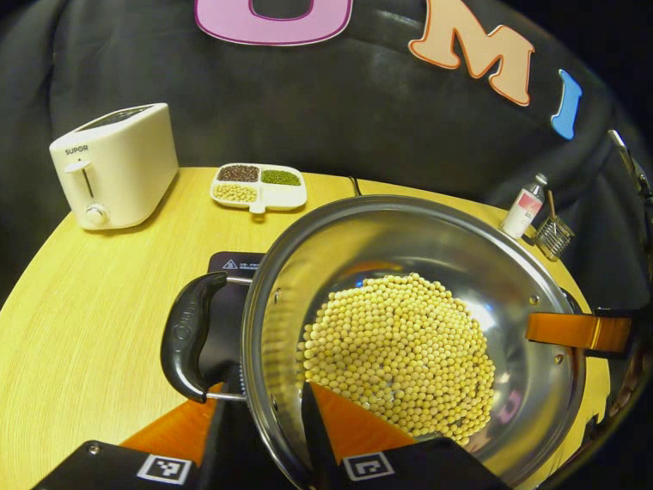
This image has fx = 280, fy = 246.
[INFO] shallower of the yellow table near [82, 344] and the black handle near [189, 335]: black handle
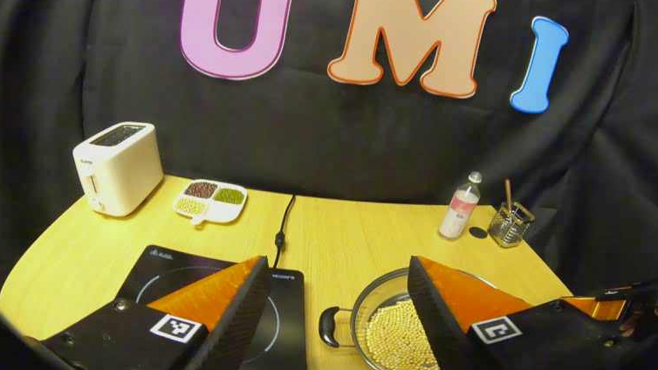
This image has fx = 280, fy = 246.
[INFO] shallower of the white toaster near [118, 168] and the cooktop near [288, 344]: cooktop
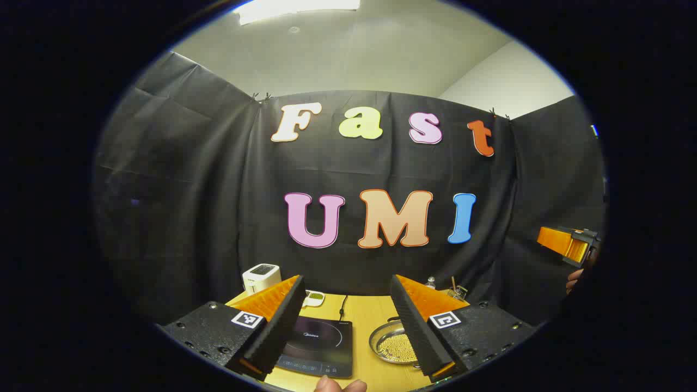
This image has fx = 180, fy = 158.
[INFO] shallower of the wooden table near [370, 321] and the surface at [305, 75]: wooden table near [370, 321]
